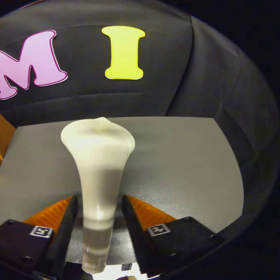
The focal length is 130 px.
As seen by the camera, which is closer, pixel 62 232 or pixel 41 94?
pixel 62 232

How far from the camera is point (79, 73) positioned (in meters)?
0.383

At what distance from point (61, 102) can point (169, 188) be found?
560mm

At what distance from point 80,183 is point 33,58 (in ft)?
1.676

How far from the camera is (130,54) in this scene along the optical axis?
1.264 feet

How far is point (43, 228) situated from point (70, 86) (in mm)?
536

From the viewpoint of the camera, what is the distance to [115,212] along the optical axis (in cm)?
14.4

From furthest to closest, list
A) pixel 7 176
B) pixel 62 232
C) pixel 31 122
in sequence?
pixel 31 122 → pixel 7 176 → pixel 62 232

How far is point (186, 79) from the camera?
1.817 ft

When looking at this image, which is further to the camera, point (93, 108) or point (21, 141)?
point (93, 108)

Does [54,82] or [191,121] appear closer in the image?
[191,121]

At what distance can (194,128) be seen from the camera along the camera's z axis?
0.894 ft

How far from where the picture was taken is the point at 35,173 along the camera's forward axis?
14.4 cm

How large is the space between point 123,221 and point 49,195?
0.115 m

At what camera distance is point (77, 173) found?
0.541 feet

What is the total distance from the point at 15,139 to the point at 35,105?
380mm

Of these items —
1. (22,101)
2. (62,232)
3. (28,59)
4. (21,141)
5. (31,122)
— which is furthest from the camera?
(31,122)

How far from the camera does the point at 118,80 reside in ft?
1.575

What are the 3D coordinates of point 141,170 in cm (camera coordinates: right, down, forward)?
(0.4, 5.2, 18.9)

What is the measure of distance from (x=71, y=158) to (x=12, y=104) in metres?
0.549

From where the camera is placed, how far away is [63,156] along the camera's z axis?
0.576 feet

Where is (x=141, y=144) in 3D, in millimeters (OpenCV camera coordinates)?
(3, 9, 218)

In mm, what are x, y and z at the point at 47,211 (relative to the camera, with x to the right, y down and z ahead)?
(-79, 79, 77)
